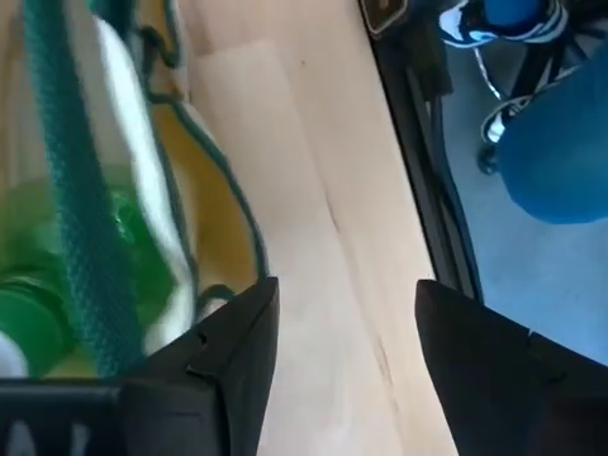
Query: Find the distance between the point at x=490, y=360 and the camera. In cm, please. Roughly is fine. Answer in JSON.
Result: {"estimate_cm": 7}
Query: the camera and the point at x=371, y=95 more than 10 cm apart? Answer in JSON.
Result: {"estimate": true}
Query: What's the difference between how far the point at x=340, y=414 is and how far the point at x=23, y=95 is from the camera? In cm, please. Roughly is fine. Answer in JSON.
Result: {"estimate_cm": 4}
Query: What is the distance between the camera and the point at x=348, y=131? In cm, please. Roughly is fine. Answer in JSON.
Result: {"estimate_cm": 23}
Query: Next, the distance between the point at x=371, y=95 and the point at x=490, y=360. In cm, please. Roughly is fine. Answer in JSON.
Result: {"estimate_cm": 19}
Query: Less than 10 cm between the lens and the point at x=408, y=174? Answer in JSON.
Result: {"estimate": false}
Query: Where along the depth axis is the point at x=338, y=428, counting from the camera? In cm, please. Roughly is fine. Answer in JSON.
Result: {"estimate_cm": 26}
